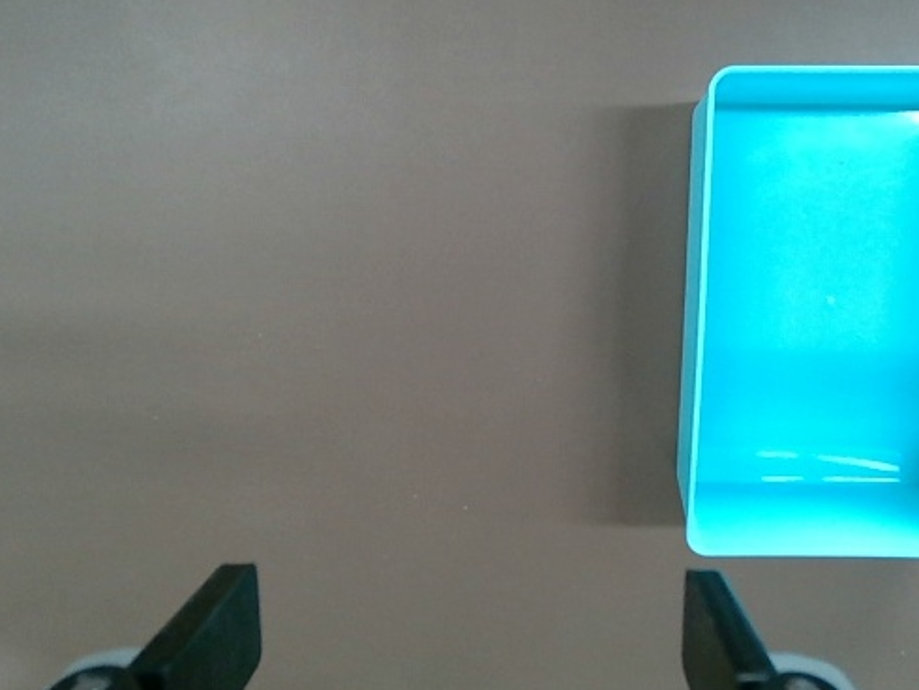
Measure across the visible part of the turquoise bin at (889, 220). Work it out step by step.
Real size ~ 32.1 cm
Edge pixels: (882, 555), (904, 68)
Size in pixels = sqrt((904 - 882)**2 + (555 - 68)**2) = 487 px
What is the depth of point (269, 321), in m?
0.577
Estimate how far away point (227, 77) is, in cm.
54.4
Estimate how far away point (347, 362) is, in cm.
58.1
